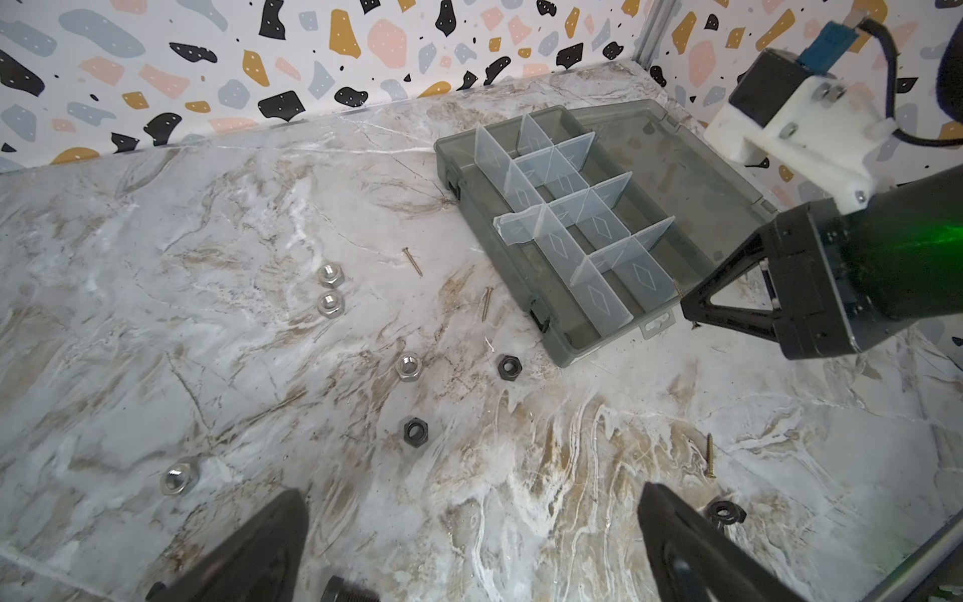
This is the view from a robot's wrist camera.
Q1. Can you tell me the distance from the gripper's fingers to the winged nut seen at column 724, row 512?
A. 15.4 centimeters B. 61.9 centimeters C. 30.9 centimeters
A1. C.

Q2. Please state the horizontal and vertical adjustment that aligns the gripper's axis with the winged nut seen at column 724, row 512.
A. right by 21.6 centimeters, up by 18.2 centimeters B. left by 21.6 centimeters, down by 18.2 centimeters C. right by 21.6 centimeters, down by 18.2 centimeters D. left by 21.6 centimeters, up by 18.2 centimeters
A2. C.

